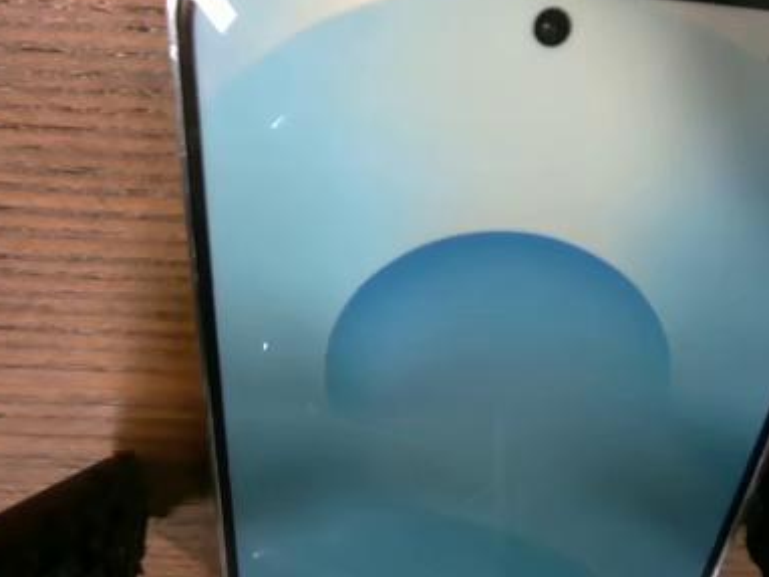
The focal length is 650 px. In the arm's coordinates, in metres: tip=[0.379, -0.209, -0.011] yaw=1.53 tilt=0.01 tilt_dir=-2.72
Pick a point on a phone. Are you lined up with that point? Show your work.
Phone: at (540, 155)
Going straight down, the gripper lands at: (451, 497)
Offset right in the image ~ 0.009 m
Offset up in the image ~ 0.053 m
Image right, in the arm's axes = (cos(yaw), sin(yaw)) = (cos(1.53), sin(1.53)) = (0.041, 0.999)
Image up, in the arm's axes = (-sin(yaw), cos(yaw)) = (-0.999, 0.041)
Move = offset right * image right + offset up * image up = 0.009 * (0.041, 0.999) + 0.053 * (-0.999, 0.041) = (-0.053, 0.011) m
New position = tip + move = (0.379, -0.209) + (-0.053, 0.011) = (0.326, -0.198) m
Length of the move = sqrt((-0.053)**2 + 0.011**2) = 0.054 m
Lined up (within 0.02 m)? 0.054 >= 0.02, so no
